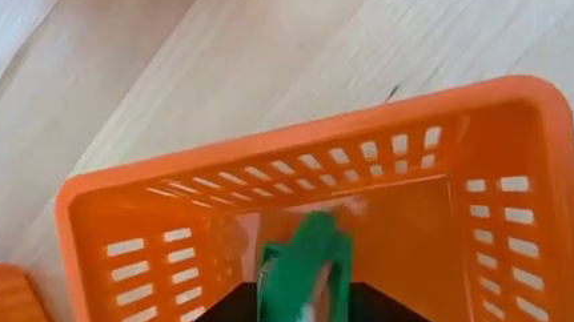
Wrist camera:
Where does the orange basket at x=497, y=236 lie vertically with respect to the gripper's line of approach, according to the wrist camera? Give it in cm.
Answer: 1.6 cm up
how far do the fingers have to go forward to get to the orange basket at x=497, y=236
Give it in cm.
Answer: 0.6 cm
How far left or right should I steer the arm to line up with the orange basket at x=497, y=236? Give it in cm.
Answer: 5.1 cm right
